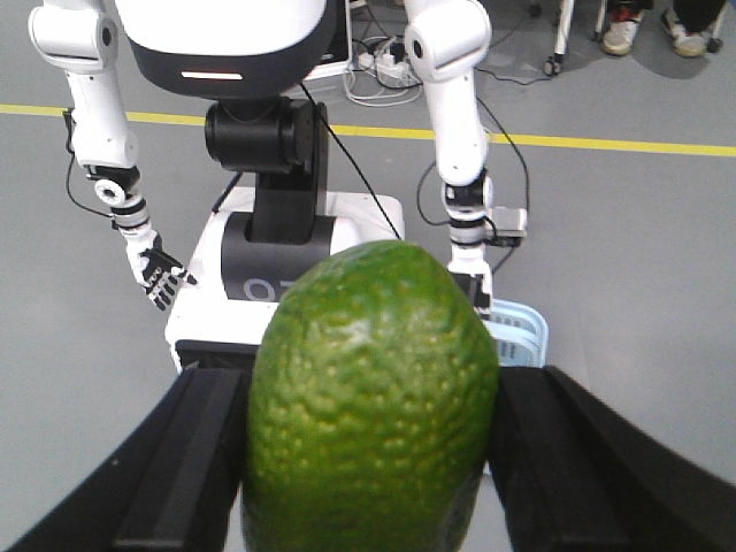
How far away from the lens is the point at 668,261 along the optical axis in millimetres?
1573

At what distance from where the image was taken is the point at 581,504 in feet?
0.272

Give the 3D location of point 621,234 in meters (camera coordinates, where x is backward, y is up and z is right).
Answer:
(-1.653, 0.064, 0.734)

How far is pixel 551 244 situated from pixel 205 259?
1005 mm

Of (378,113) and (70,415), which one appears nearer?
(70,415)

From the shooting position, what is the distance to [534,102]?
2.168 m

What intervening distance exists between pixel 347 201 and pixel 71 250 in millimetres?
905

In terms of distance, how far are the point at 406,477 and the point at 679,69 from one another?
103.66 inches

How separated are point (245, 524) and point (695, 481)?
0.085 meters

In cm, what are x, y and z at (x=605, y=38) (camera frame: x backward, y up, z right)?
(-241.5, 91.8, 100.1)

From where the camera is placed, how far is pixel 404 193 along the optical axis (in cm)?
181.6

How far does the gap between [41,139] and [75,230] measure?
0.569 meters

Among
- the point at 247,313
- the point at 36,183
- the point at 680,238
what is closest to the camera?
the point at 247,313

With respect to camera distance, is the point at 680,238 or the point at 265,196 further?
the point at 680,238

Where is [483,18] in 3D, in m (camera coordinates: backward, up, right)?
(-0.752, 0.312, 0.152)

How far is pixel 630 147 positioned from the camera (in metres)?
1.940

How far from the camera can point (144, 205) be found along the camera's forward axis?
1037 millimetres

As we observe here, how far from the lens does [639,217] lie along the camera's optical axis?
1700 millimetres

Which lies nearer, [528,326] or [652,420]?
[528,326]

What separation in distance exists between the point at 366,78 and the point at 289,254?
4.847ft

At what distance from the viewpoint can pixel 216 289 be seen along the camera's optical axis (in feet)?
3.620

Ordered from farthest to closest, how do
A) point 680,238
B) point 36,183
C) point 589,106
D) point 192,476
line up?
point 589,106
point 36,183
point 680,238
point 192,476

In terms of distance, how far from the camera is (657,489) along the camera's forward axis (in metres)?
0.075
